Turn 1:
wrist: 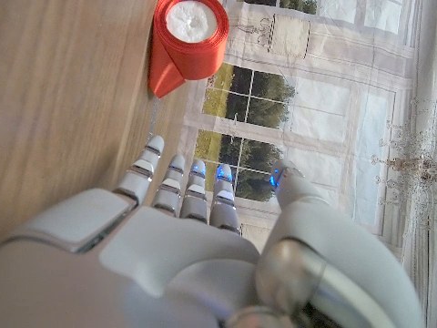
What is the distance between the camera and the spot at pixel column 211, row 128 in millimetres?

572 mm

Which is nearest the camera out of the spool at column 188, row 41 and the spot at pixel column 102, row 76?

the spot at pixel column 102, row 76

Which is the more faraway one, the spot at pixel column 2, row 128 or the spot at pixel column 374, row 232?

the spot at pixel column 374, row 232

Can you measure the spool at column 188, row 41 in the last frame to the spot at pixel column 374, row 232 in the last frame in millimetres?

665 mm

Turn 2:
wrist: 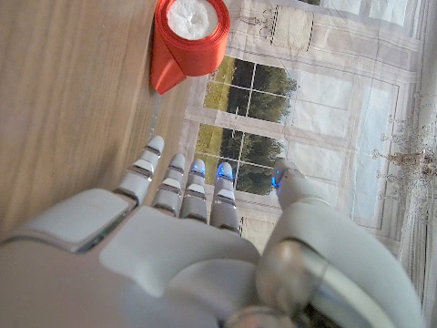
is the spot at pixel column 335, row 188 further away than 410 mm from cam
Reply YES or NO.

YES

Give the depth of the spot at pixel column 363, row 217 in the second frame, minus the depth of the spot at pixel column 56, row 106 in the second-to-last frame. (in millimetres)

467 mm

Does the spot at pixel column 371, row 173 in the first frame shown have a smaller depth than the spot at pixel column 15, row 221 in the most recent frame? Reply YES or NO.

NO

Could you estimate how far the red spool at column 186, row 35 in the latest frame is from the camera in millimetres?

233 mm

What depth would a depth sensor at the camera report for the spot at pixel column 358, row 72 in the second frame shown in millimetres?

608 mm

